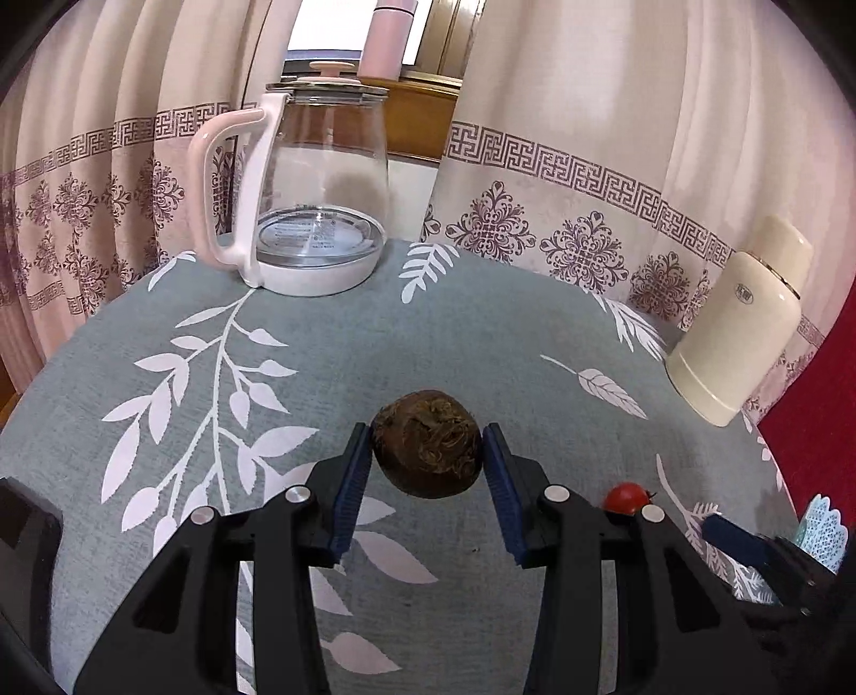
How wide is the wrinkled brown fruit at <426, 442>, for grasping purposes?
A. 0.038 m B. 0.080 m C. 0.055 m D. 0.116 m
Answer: A.
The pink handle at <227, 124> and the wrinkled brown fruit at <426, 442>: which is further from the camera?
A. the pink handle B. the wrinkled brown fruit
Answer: A.
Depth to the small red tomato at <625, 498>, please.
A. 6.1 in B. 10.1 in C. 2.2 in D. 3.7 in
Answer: A.
